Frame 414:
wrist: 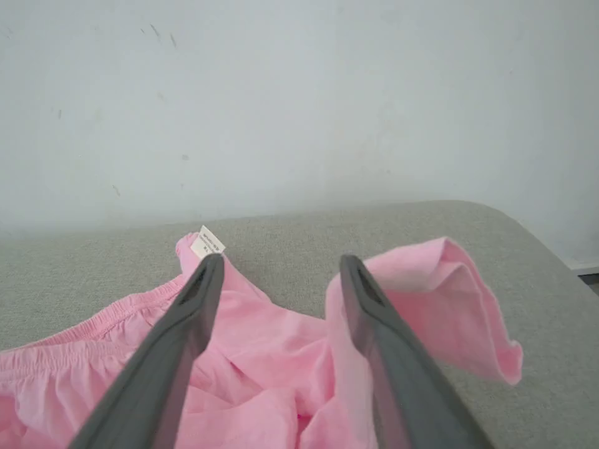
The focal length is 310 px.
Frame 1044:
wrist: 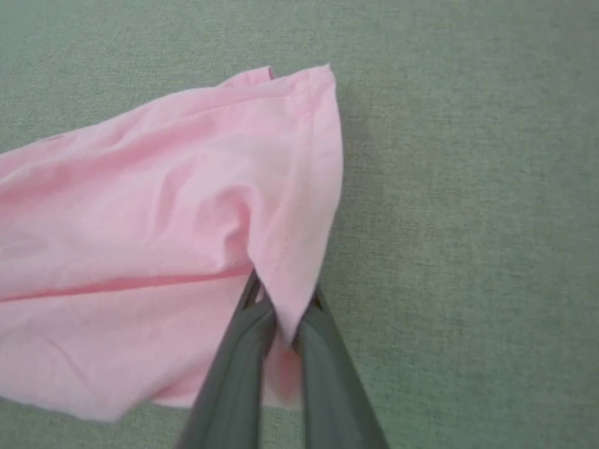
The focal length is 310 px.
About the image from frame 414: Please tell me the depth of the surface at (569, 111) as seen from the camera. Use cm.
Estimated at 46.6 centimeters.
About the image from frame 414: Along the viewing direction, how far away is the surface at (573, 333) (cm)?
Close to 26.0 centimeters.
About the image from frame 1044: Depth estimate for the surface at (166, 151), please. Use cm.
14.8 centimeters from the camera.
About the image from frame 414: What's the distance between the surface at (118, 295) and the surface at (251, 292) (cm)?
It comes to 13.7 centimeters.
